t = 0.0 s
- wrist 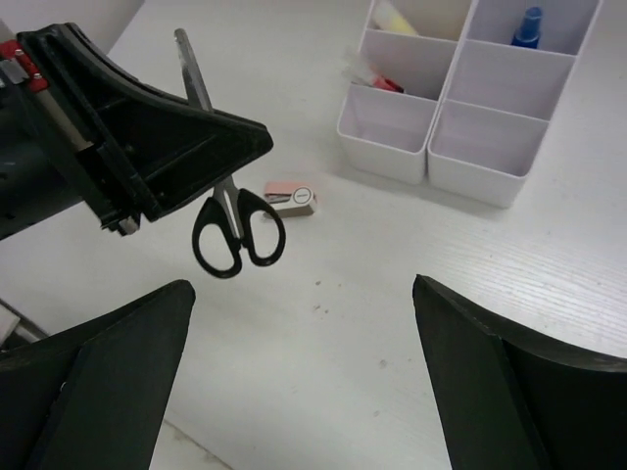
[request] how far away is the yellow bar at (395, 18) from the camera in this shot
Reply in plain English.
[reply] Looking through the camera, the yellow bar at (395, 18) is about 37.5 cm away.
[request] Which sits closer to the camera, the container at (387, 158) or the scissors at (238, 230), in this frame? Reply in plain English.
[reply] The nearer to the camera, of the container at (387, 158) and the scissors at (238, 230), is the scissors.
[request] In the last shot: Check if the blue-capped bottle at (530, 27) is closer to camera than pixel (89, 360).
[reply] nope
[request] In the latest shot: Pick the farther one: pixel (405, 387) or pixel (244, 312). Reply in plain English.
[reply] Looking at pixel (405, 387) and pixel (244, 312), the one further back is pixel (244, 312).
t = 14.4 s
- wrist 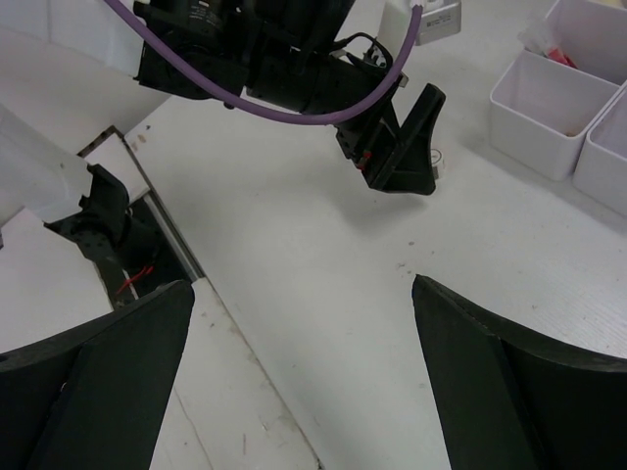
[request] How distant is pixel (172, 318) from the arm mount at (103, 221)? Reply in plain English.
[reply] The 3D distance between the arm mount at (103, 221) and pixel (172, 318) comes to 35.8 cm.
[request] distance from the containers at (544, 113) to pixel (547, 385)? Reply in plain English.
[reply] A straight line from the containers at (544, 113) to pixel (547, 385) would be 41.5 cm long.
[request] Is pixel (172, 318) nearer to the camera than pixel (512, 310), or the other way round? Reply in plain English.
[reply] Of pixel (512, 310) and pixel (172, 318), nearest the camera position is pixel (172, 318).
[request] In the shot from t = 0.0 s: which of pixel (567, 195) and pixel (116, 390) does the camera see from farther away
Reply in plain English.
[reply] When pixel (567, 195) and pixel (116, 390) are compared by camera distance, the farther is pixel (567, 195).
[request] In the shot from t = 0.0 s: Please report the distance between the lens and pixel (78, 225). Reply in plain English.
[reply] The camera sees pixel (78, 225) at a depth of 55.0 cm.
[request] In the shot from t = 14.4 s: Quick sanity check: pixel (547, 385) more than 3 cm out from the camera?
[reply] yep
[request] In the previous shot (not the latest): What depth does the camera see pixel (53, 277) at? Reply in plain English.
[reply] Pixel (53, 277) appears at a camera distance of 53.0 cm.
